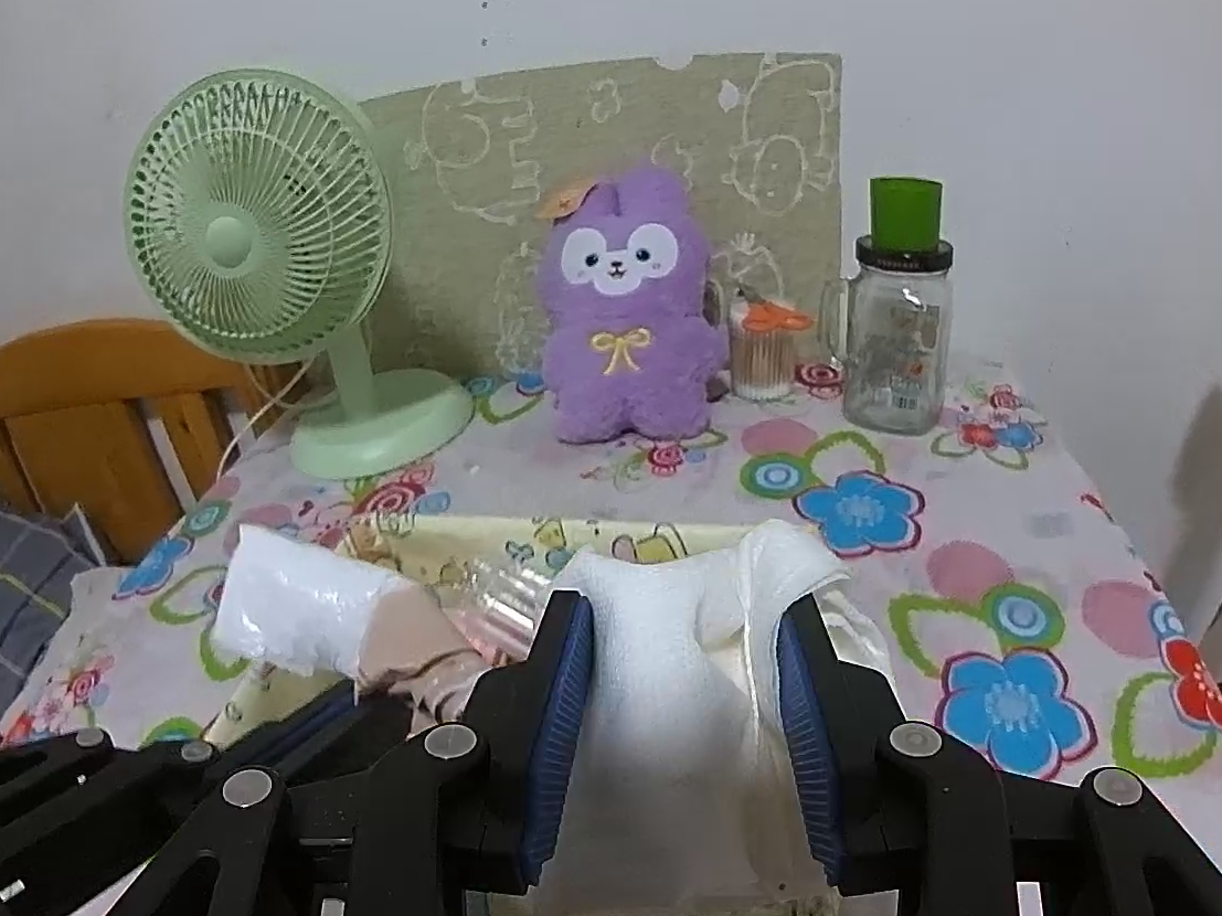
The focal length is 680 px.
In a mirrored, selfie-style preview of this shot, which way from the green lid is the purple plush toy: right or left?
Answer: right
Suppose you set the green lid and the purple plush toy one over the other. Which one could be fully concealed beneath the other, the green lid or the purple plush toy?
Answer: the green lid
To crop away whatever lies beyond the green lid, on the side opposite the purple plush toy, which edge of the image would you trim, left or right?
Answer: right
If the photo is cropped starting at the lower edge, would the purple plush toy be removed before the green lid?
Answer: yes
